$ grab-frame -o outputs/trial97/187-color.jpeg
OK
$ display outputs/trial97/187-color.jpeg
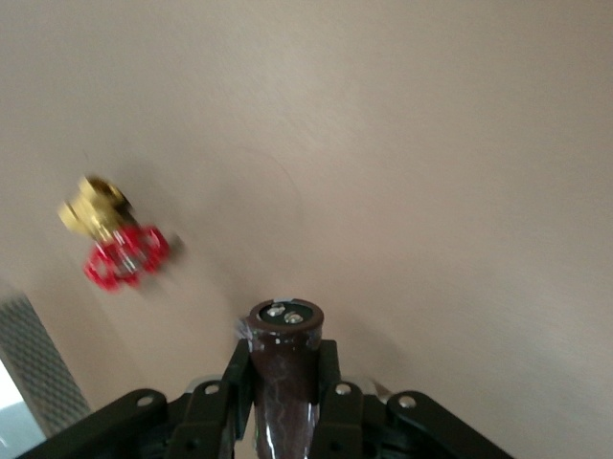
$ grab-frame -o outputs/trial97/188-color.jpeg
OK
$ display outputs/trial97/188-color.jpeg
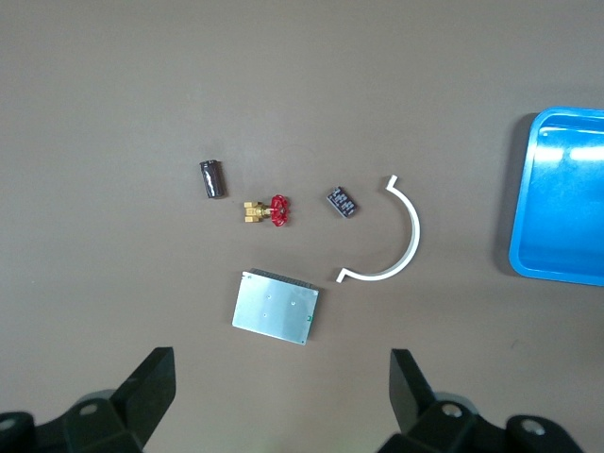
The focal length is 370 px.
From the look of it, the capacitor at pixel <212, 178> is 61.1 centimeters from the camera.
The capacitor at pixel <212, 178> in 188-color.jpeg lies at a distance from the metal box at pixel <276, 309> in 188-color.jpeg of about 24.3 centimeters.
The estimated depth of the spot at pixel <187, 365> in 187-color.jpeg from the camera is 26.6 centimeters.
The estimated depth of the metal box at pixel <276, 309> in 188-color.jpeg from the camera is 61.2 centimeters.
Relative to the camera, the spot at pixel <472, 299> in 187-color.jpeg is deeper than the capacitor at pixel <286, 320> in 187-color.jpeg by 8.8 centimeters.
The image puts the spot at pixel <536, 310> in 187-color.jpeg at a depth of 22.5 centimeters.
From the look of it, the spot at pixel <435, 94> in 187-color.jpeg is 22.4 centimeters from the camera.
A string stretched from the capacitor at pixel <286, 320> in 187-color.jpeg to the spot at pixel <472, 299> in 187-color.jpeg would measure 14.1 centimeters.
